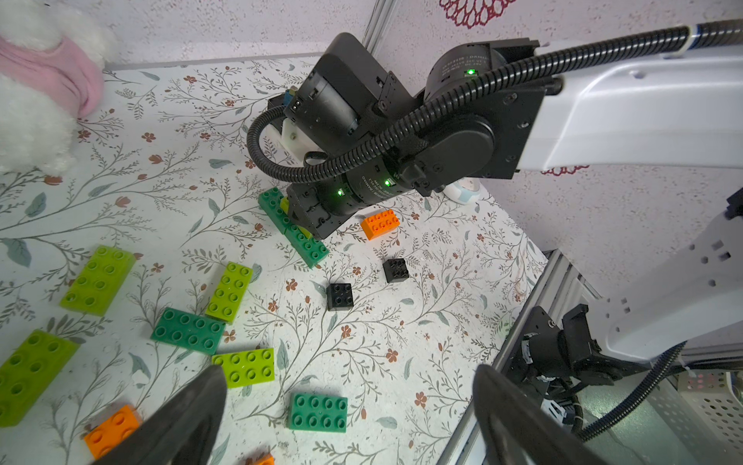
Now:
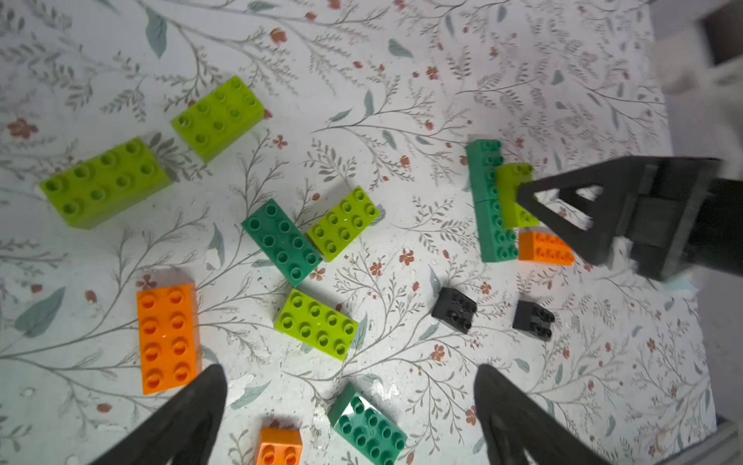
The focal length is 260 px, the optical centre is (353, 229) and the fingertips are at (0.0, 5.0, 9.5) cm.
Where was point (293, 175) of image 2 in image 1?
[178, 283]
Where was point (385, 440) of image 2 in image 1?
[331, 409]
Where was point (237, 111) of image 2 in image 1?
[111, 267]
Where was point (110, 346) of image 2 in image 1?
out of view
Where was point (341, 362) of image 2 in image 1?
[278, 383]
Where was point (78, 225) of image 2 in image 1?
[8, 423]
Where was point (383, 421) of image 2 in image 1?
[325, 398]
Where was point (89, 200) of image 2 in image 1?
[11, 397]
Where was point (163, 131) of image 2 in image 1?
[55, 315]
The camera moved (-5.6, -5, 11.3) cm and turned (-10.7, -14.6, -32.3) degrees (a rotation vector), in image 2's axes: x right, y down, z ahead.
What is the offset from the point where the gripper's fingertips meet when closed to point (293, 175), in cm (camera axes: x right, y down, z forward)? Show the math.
Same point in image 1: (178, 283)
Lens distortion: small, but non-square pixels can throw off triangulation
Depth: about 23.5 cm
Right of the camera: about -5.4 cm
Down from the camera: about -4.6 cm
From the fingertips = (right, down, depth) - fingertips = (-5.4, -4.6, 23.5) - (0.0, 5.0, 9.5) = (-5.4, -9.6, 14.0) cm
Is that point where the fingertips would close? no
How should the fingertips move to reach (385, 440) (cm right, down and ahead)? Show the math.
Same point in image 1: (331, 409)
Lens distortion: small
Corrected for the turn = (331, 409) rotated by (10.7, 14.6, 32.3) degrees = (324, 326)
Shift in y = 326 - 440 = -114 px
Pixels from centre = 326 - 229 = 97 px
Depth = (focal length * move down - pixels from centre * move ahead) / shift = (260 * (-5) - 97 * 11.3) / (-114) = (-1300 - 1096.1) / (-114) = -2396.1 / (-114) = 21.0 cm
Right of the camera: about 2.7 cm
Down from the camera: about 15.9 cm
From the fingertips = (right, down, depth) - fingertips = (2.7, 15.9, 21.0) - (0.0, 5.0, 9.5) = (2.7, 10.9, 11.5) cm
Is that point where the fingertips would close? no
